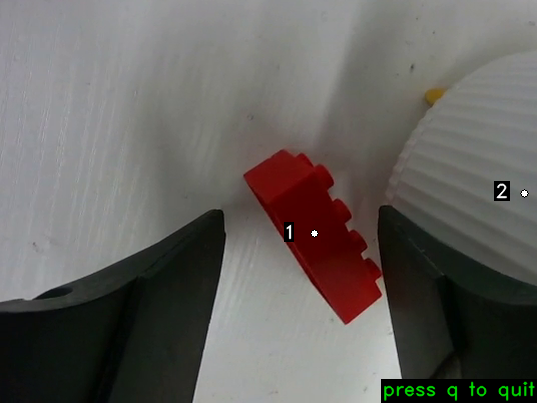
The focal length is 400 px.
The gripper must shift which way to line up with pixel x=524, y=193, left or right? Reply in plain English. Right, I think.
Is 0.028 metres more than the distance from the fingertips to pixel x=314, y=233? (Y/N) Y
